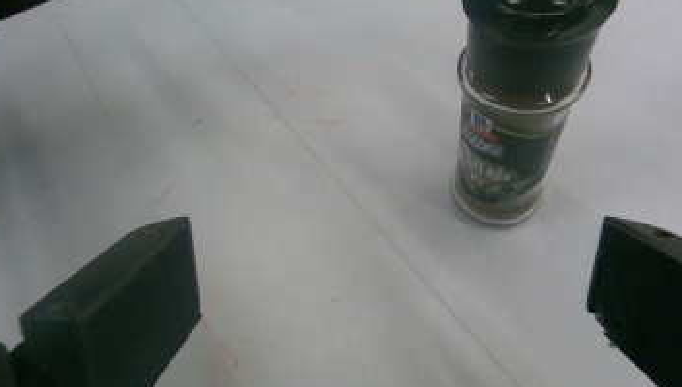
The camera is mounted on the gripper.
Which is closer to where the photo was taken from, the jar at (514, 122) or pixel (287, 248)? The jar at (514, 122)
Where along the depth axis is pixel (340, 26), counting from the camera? About 302mm
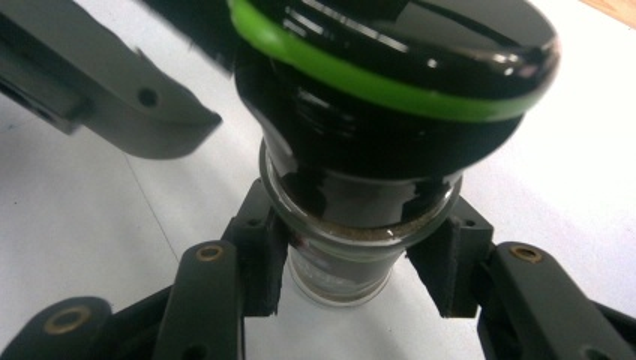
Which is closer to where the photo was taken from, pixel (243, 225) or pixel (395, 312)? Pixel (243, 225)
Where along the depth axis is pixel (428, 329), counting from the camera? About 122mm
